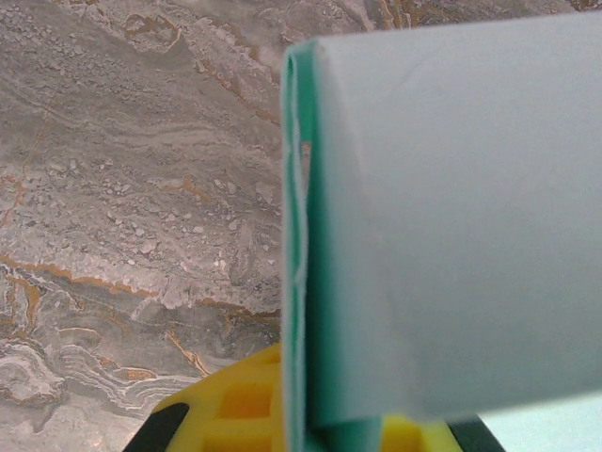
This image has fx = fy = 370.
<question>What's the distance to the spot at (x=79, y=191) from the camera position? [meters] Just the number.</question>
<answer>0.154</answer>
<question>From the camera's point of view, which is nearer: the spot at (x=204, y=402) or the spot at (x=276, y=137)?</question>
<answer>spot at (x=204, y=402)</answer>
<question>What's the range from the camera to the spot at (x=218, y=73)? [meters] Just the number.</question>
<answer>0.167</answer>
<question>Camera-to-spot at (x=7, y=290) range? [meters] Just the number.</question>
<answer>0.148</answer>
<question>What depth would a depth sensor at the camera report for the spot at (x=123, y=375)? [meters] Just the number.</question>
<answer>0.160</answer>
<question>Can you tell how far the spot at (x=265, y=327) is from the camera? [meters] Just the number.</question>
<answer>0.175</answer>
